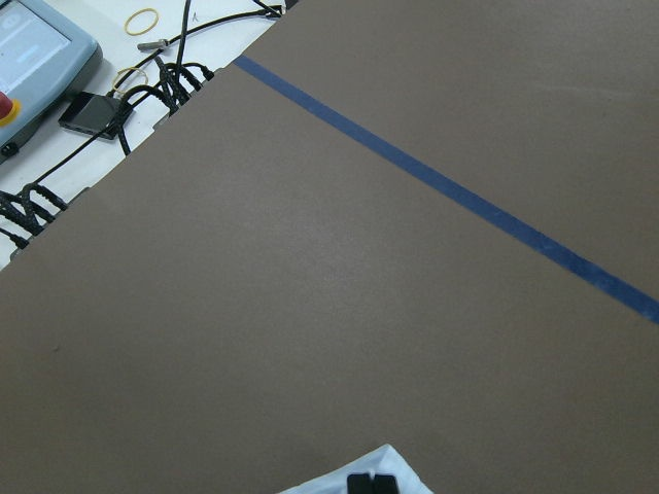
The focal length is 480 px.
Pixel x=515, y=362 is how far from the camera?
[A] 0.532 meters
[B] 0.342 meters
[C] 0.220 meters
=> C
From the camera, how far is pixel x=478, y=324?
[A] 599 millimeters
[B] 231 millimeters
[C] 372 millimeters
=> B
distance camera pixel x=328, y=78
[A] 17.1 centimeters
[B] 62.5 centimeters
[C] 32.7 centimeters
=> C
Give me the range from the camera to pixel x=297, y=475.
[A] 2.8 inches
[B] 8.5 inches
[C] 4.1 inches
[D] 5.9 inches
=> B
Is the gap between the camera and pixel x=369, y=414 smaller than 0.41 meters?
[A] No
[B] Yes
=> B
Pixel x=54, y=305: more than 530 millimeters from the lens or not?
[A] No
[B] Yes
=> A
